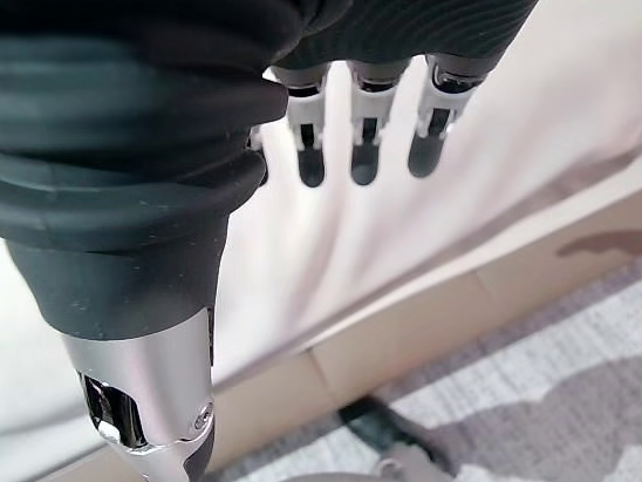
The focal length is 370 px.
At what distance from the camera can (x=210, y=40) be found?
0.049 meters

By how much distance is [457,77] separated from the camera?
0.406 feet

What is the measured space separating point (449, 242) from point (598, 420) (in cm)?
44.2

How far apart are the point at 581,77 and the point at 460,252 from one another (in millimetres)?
179

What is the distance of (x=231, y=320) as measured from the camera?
1.086ft

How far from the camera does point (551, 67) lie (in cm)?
31.0

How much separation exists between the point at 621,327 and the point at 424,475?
1.556 ft

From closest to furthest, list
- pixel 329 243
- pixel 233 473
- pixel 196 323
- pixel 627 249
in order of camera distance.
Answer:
1. pixel 196 323
2. pixel 329 243
3. pixel 627 249
4. pixel 233 473

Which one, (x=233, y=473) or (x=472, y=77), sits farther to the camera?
(x=233, y=473)

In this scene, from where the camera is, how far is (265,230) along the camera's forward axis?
31.3 centimetres

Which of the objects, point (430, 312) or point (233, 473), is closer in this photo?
point (430, 312)

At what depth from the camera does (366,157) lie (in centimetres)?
16.8

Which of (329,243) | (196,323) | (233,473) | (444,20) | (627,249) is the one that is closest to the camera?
(196,323)

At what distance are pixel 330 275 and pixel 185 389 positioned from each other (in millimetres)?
274

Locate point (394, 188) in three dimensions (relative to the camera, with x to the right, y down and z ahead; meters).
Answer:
(0.062, -0.044, 0.320)

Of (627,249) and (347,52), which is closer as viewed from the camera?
(347,52)

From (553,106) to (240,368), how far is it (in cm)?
37.1

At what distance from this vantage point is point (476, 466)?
0.557 metres

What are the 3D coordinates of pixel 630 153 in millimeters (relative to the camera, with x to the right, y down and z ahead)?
(324, -91, 403)

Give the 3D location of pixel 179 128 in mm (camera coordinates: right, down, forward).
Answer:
(-18, -14, 48)

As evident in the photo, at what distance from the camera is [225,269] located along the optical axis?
12.32 inches

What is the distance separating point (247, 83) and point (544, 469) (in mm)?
709

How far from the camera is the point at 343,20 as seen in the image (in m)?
0.094
